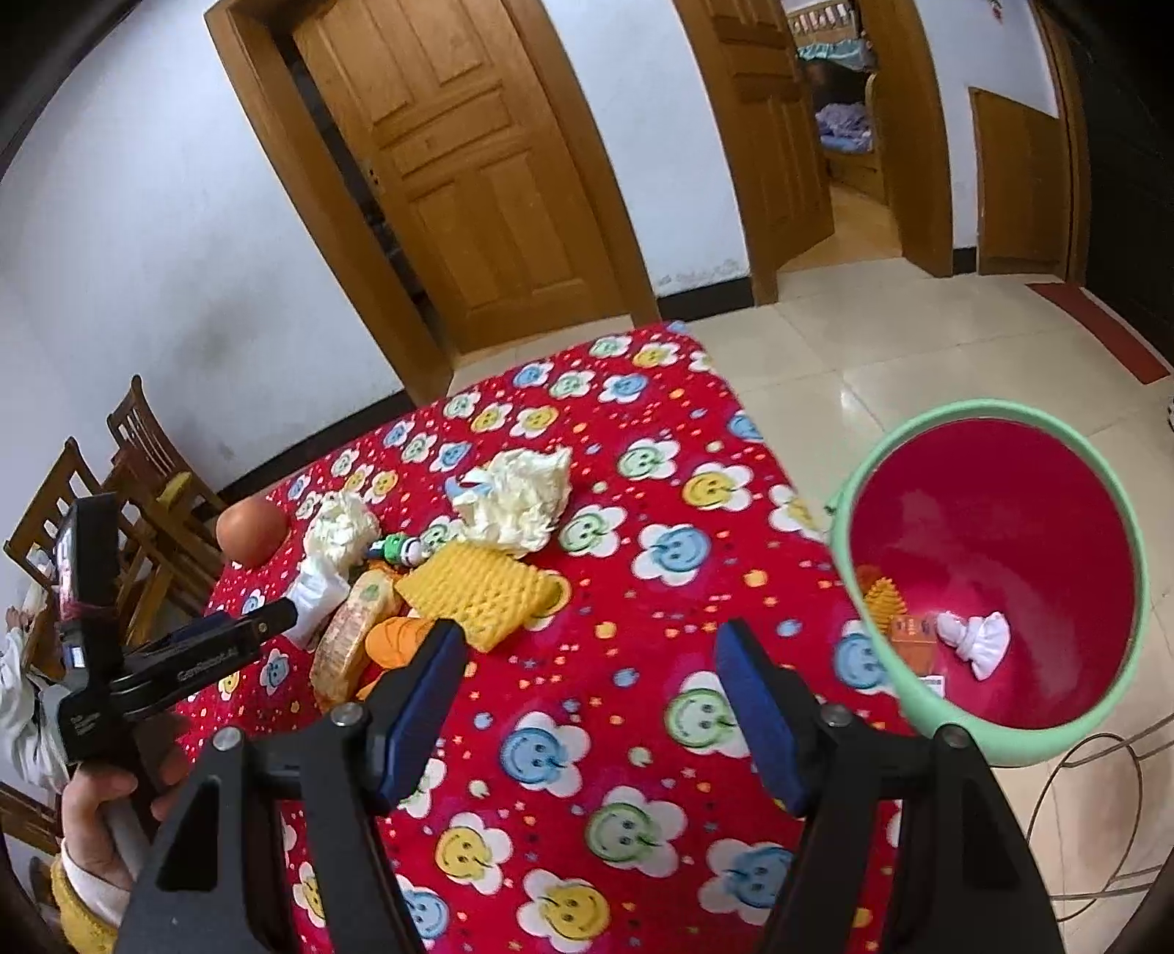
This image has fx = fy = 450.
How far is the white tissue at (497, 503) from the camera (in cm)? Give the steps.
True size ≈ 6.3 cm
Opposite edges: (454, 506), (567, 500)
Size in the image = √((567 - 454)² + (506 - 500)²) = 113 px
Distance from the camera = focal length × true size / size in the image = 450 × 6.3 / 113 = 25.1 cm
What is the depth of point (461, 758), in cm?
18.3
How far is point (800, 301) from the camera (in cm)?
136.6
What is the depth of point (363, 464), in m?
0.402
